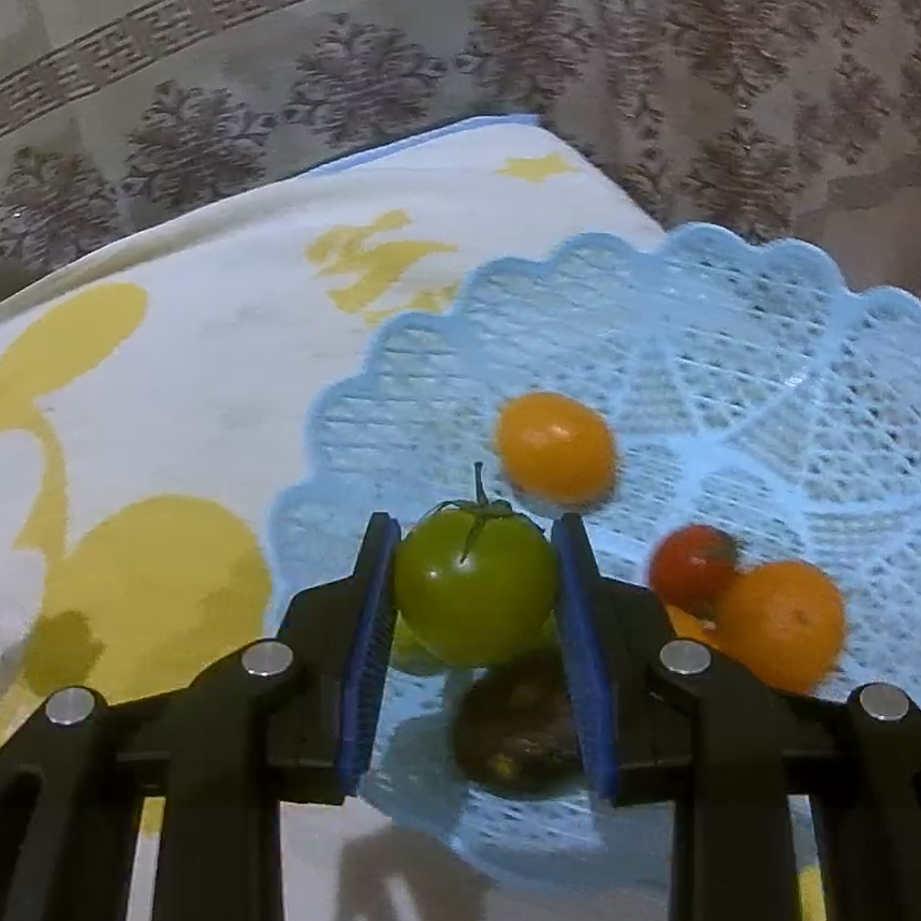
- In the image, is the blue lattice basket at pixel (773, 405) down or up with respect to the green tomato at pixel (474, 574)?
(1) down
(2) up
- 2
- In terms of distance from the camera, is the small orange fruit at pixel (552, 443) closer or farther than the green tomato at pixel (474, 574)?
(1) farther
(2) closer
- 1
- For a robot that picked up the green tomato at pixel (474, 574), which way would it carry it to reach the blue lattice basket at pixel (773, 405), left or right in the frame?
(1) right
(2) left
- 1
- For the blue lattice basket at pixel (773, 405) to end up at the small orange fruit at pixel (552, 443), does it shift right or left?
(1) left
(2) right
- 1
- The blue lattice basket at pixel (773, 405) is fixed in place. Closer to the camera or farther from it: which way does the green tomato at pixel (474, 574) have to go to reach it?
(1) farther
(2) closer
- 1
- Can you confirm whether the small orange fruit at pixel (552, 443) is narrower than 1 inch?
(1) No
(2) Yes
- 1
